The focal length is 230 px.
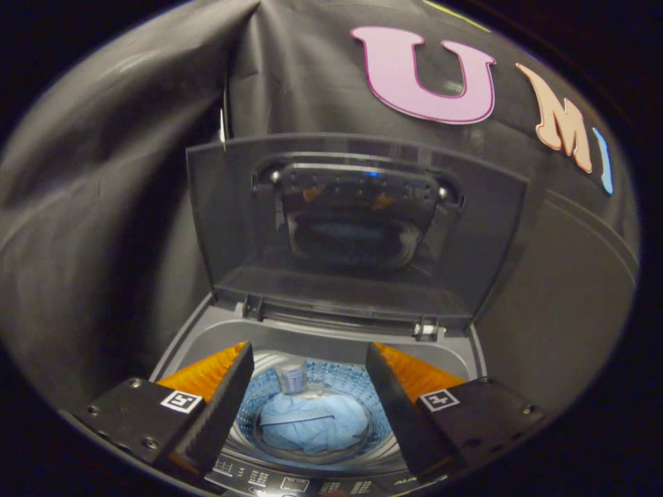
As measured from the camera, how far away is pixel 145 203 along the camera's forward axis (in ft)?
0.833

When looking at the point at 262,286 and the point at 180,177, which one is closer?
the point at 262,286

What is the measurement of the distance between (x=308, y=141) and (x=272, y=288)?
183mm

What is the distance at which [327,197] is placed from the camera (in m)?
0.191

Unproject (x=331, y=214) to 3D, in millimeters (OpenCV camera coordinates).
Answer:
(1, -35, 200)

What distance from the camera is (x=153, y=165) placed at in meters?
0.243

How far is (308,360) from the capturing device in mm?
248

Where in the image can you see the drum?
(310,380)

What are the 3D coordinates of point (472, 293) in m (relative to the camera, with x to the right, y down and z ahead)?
(0.165, 0.057, 0.221)

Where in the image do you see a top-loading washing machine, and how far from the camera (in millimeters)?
(193, 348), 200 millimeters

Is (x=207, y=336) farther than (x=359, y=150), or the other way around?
(x=207, y=336)

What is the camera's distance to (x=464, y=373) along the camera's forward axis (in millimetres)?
185

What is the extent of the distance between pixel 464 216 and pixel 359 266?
0.390 ft

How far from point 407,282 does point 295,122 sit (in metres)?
0.407

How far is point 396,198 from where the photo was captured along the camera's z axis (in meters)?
0.183

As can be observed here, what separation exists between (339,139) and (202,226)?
178 millimetres

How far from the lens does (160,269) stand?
1.022ft

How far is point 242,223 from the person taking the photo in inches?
8.49
